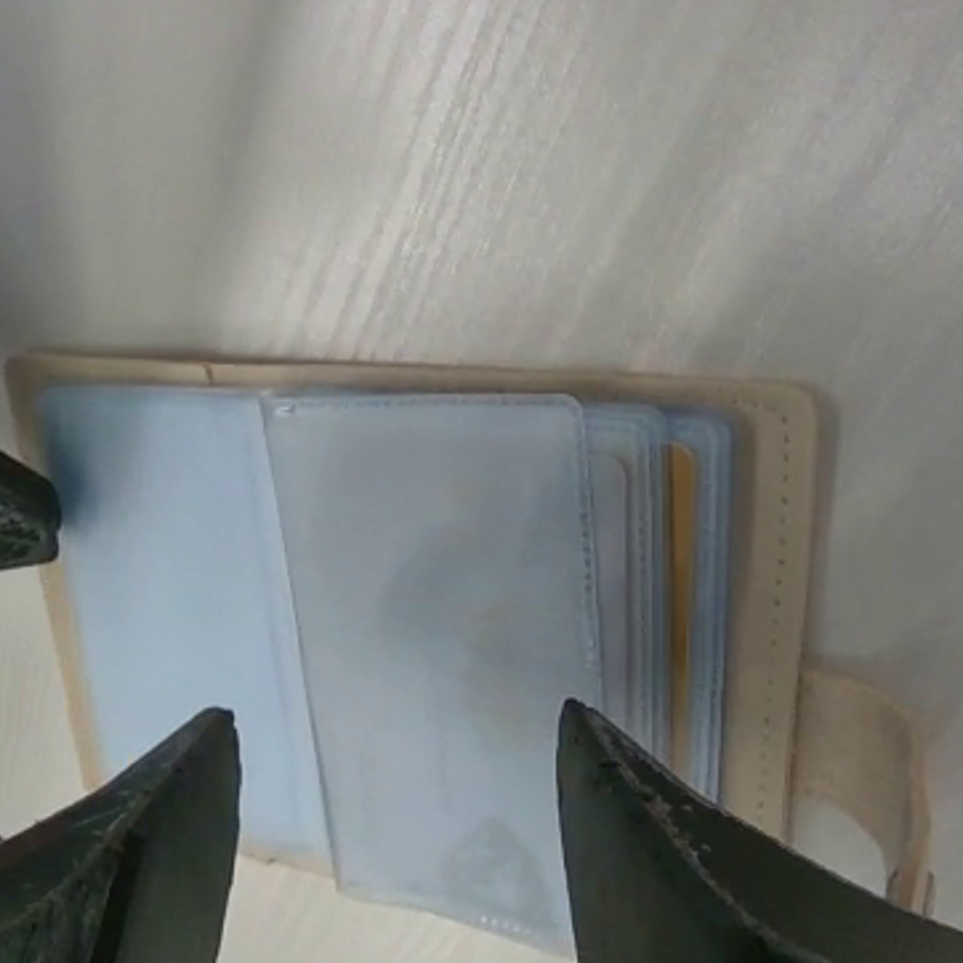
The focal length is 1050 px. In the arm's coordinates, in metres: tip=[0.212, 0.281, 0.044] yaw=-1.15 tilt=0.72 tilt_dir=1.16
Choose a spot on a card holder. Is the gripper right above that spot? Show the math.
Card holder: pixel (434, 514)
Going straight down, the gripper lands at: (487, 664)
Error right in the picture ≈ -0.011 m
Error up in the picture ≈ 0.025 m
Picture right, in the arm's axes = (cos(yaw), sin(yaw)) = (cos(-1.15), sin(-1.15)) = (0.408, -0.913)
Picture up, in the arm's axes = (-sin(yaw), cos(yaw)) = (0.913, 0.408)
Move = error right × picture right + error up × picture up = -0.011 × (0.408, -0.913) + 0.025 × (0.913, 0.408) = (0.018, 0.020) m
Goal = tip + move = (0.212, 0.281) + (0.018, 0.020) = (0.230, 0.301) m
Distance to move = √(0.018² + 0.020²) = 0.027 m
Lined up (within 0.02 m)? 0.027 ≥ 0.02, so no
